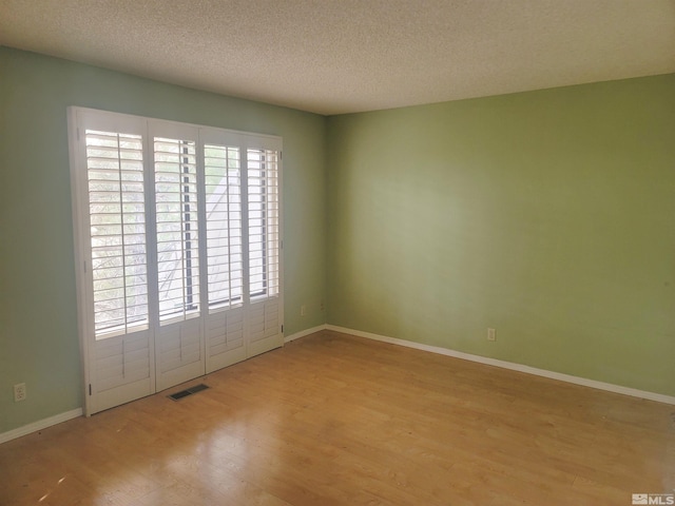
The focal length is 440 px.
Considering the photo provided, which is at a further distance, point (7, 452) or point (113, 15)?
point (7, 452)

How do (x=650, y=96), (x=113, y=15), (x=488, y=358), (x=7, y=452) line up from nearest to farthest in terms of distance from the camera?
(x=113, y=15) < (x=7, y=452) < (x=650, y=96) < (x=488, y=358)

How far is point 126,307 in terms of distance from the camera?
336 cm

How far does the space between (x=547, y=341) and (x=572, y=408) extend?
73 cm

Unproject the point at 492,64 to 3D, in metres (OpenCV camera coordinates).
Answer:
(1.11, -1.35, 3.19)

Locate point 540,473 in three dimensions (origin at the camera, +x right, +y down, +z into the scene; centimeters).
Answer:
(118, 128, 258)

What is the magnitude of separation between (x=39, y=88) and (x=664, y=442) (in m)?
4.77

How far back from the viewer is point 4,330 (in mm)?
2885

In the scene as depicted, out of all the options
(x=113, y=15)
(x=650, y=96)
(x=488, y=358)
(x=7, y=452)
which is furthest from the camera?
(x=488, y=358)

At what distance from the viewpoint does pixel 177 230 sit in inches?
146

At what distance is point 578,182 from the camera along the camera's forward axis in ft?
12.4

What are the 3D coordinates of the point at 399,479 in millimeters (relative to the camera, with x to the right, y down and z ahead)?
(351, 1285, 2525)

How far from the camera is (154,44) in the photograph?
2791 mm

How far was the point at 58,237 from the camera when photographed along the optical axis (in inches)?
122

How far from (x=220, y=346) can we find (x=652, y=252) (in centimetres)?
375

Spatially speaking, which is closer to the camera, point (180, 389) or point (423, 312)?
point (180, 389)

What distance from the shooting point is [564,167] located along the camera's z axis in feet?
12.6

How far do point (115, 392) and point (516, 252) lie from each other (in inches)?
142

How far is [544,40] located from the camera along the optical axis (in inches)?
106

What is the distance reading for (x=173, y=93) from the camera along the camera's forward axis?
147 inches

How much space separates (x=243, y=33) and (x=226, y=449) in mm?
2556

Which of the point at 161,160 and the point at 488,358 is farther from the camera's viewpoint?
the point at 488,358

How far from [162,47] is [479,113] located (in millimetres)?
2823
